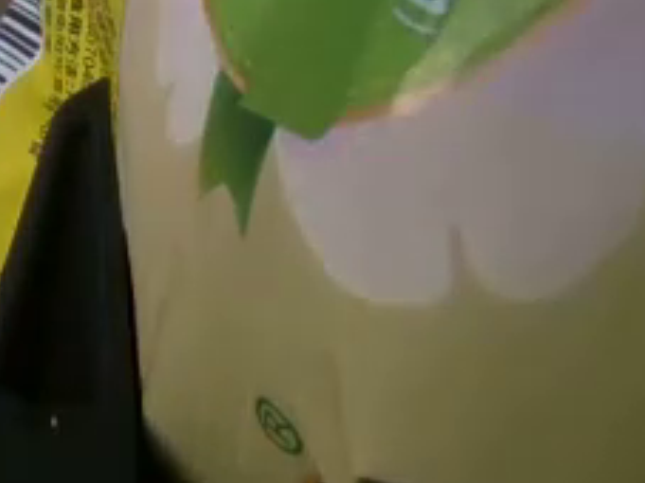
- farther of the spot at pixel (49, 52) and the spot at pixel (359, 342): spot at pixel (49, 52)
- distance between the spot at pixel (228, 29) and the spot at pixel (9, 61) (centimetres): 6.2
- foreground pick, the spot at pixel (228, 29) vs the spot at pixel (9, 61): spot at pixel (228, 29)
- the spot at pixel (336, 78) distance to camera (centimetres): 6.2
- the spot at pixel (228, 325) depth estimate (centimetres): 7.0
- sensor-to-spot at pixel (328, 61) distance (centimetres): 6.2
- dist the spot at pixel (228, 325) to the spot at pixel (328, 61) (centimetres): 2.1
